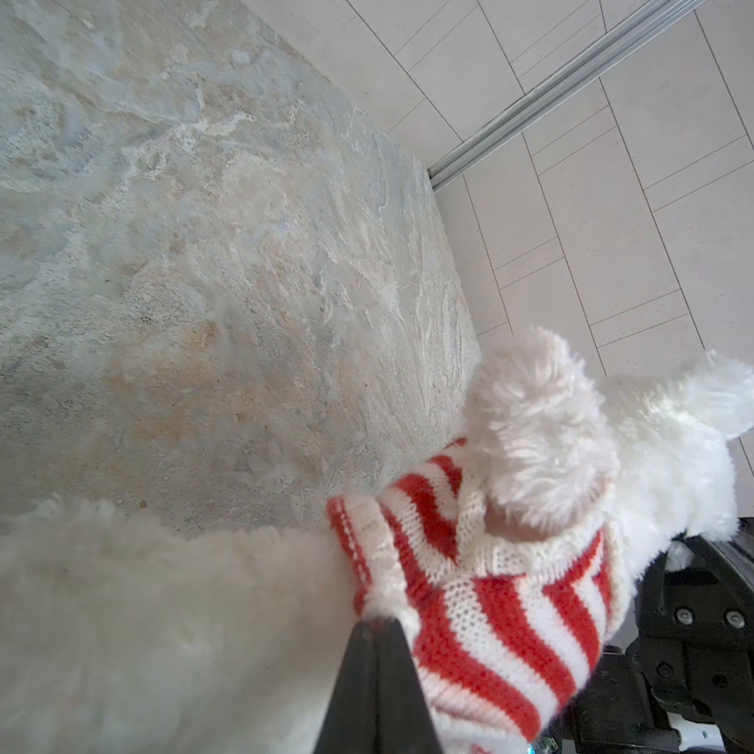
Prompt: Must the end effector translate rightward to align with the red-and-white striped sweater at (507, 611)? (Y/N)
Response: Y

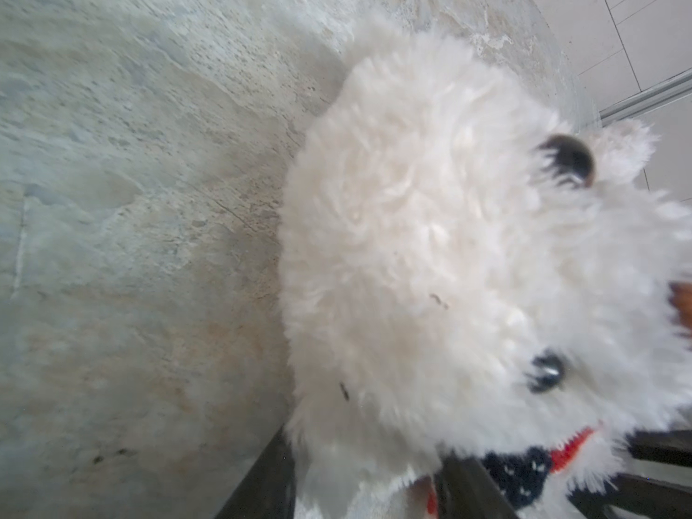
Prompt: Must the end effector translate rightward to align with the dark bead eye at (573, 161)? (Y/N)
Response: Y

